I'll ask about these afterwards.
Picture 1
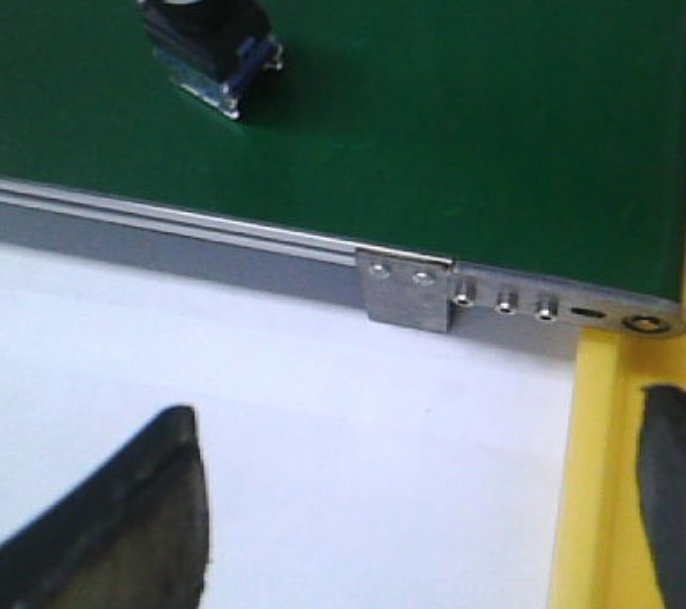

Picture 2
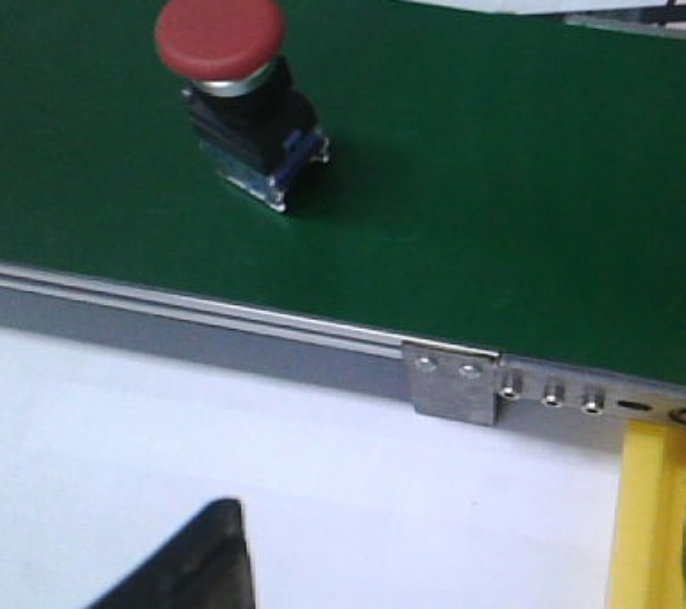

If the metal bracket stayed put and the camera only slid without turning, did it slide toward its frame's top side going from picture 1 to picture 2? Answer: Yes.
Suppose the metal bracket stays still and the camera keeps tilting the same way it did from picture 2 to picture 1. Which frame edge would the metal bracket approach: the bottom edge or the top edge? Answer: The top edge.
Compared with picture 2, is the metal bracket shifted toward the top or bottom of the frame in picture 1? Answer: Top.
